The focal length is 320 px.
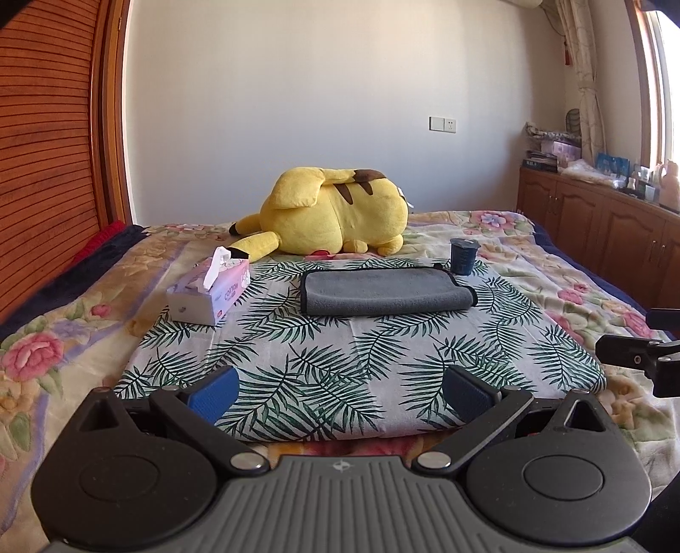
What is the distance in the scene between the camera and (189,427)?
0.07 m

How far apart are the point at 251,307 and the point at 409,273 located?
1.019ft

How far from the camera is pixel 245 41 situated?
4.153ft

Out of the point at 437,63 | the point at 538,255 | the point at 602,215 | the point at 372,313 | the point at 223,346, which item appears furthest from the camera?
the point at 437,63

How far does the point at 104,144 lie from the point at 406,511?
1.05 m

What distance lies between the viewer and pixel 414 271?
2.057 feet

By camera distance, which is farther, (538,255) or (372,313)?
(538,255)

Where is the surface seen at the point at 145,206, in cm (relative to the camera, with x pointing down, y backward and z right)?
(-54.8, -163.3, -122.7)

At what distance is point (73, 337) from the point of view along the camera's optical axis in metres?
0.37

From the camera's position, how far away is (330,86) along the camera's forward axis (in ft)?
4.76

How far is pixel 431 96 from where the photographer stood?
4.927 feet

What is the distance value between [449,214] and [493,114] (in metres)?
1.07

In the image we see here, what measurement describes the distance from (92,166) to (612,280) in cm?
201.1

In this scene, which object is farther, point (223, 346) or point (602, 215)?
point (602, 215)

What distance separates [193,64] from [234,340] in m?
1.75

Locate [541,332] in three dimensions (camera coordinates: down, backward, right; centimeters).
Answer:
(6.0, -44.0, 32.2)

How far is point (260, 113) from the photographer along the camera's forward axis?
148.4 cm

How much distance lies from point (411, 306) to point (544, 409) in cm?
41.3

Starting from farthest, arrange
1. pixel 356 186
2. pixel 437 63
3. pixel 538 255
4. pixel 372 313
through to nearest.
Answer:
1. pixel 437 63
2. pixel 538 255
3. pixel 356 186
4. pixel 372 313

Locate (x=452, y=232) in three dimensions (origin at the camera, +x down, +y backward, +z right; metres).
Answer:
(-0.199, -0.964, 0.353)

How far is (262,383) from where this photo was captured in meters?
0.34

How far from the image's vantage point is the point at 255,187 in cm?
167.6

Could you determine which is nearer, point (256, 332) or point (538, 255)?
point (256, 332)
